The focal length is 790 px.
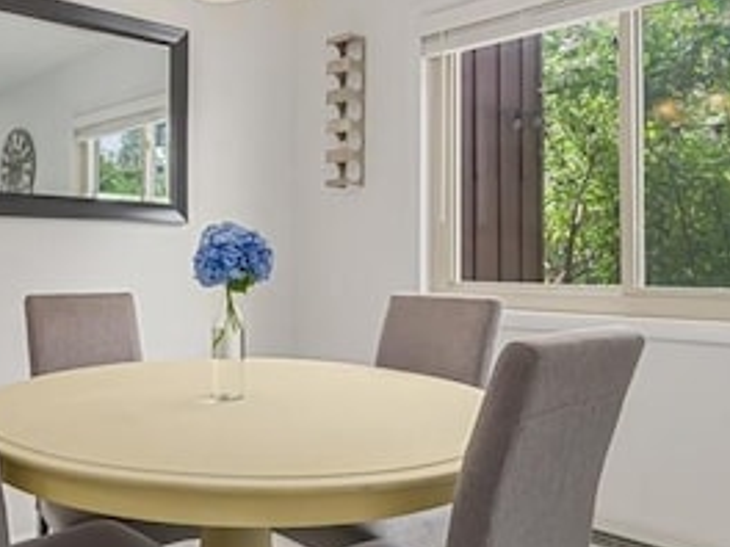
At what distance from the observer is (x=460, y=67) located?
3.32m

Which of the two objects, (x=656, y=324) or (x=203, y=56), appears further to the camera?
(x=203, y=56)

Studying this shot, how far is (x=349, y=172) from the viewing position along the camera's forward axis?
346cm

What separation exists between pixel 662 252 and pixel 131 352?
1.76m

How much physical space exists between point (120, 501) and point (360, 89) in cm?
258

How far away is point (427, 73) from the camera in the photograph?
3283 millimetres

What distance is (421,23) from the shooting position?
10.6ft

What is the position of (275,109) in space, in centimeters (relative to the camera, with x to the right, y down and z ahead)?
(-43, -75, 357)

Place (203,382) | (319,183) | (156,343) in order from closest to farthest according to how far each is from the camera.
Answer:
(203,382), (156,343), (319,183)

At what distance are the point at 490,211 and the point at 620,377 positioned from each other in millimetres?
1979

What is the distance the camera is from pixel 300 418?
1.56 m

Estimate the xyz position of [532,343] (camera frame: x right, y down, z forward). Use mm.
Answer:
(209, 93, 1147)

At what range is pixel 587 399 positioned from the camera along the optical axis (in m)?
1.27

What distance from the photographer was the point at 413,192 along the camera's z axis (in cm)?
329

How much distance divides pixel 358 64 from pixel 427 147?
0.49 m

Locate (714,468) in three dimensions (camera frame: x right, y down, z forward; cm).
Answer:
(96, 56, 258)

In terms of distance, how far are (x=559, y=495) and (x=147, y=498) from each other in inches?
24.2

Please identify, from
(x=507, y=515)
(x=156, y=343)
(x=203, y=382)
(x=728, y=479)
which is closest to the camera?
(x=507, y=515)

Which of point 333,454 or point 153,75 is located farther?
point 153,75

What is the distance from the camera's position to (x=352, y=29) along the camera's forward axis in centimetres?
348

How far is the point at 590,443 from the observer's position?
1.32 meters

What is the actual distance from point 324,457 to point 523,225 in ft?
6.75

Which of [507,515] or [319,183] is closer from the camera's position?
[507,515]
